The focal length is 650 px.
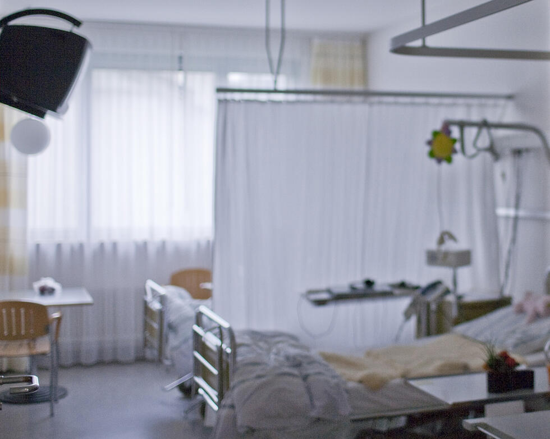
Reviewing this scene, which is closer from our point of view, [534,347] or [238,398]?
[238,398]

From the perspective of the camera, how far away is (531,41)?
3.91 meters

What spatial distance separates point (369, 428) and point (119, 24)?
385 cm

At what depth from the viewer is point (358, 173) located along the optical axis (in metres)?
3.91

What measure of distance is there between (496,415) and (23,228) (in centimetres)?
368

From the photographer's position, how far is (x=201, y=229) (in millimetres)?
5520

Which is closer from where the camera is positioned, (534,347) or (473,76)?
(534,347)

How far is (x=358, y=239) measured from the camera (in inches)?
155

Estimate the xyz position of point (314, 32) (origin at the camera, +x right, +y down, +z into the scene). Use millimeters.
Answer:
(341, -1629, 5672)

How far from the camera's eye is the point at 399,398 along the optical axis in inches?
117

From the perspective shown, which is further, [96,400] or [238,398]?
[96,400]

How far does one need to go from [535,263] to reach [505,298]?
0.30 m

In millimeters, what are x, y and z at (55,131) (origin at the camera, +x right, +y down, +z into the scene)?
(-1752, -700, 5180)

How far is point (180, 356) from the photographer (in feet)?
13.4

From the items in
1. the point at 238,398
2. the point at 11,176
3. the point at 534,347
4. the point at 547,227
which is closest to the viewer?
the point at 238,398

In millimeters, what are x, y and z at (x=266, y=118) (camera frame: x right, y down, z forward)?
(-50, -577, 3721)

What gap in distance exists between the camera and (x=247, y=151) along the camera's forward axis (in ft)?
12.1

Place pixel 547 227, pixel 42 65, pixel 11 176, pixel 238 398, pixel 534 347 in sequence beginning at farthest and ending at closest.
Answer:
pixel 11 176, pixel 547 227, pixel 534 347, pixel 238 398, pixel 42 65

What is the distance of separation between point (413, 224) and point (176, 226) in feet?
7.26

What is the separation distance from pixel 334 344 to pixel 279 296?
500mm

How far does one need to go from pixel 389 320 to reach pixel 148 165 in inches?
95.0

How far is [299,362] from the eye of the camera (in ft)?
10.1

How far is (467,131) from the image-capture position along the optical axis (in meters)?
4.25
